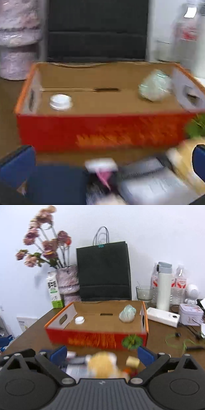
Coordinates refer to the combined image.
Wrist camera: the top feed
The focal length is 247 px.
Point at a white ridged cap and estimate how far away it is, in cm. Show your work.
Location: (60, 102)
Opposite edges: (49, 102), (71, 102)
Size in the image = 71 - 49 = 22 px
Real size ≈ 4.6 cm
Depth = focal length · real size / size in the image = 247 · 4.6 / 22 = 51.6 cm
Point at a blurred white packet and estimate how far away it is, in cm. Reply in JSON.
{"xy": [149, 187], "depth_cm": 25.7}
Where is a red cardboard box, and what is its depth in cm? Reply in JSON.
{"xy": [116, 132], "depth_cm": 36.1}
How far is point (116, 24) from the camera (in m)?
0.588
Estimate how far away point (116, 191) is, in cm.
26.6
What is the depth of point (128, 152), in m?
0.379
